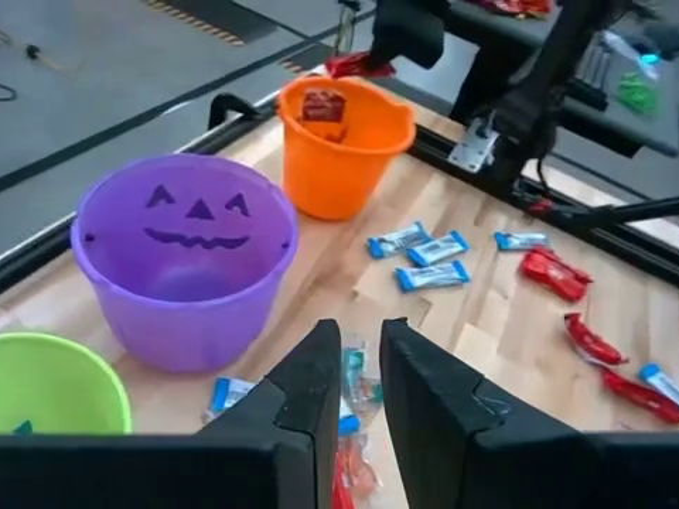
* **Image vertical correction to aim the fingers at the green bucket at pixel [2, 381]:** down
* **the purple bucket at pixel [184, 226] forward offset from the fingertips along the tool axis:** 36 centimetres
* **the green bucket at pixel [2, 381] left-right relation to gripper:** left
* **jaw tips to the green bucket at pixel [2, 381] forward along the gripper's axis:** 16 centimetres
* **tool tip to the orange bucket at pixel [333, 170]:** 43 centimetres
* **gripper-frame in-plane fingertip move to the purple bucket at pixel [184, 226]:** left by 15 centimetres and down by 7 centimetres
